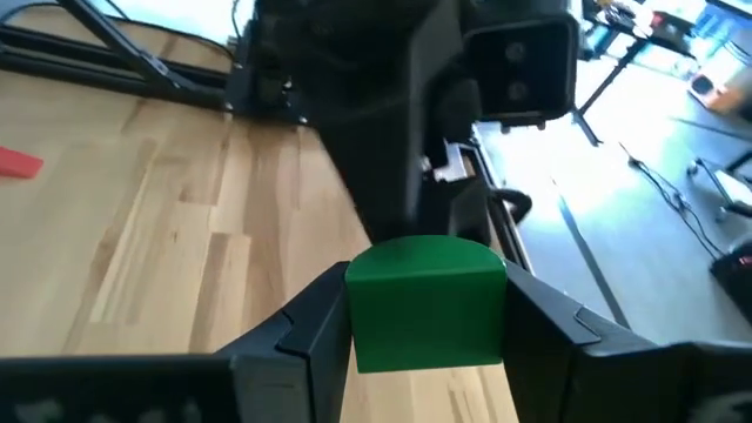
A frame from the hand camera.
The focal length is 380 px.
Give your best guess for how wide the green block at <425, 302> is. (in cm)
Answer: 3.7 cm.
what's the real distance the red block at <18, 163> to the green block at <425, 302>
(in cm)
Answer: 52.2 cm.
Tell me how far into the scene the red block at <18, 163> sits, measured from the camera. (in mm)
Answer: 409 mm.
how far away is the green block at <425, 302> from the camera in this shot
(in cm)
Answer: 8.8 cm.
